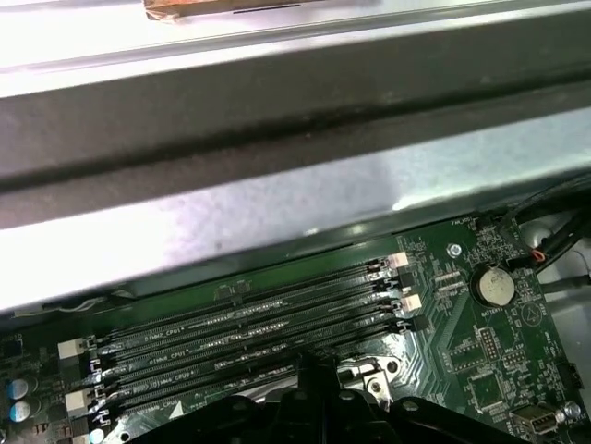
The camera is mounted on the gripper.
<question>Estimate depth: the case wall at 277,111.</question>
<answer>3.6 cm</answer>
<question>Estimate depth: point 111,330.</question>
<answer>16.7 cm</answer>
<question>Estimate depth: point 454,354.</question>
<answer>18.8 cm</answer>
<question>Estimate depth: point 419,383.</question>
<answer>18.2 cm</answer>
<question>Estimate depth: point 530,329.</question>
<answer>19.6 cm</answer>
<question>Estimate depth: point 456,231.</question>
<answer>20.1 cm</answer>
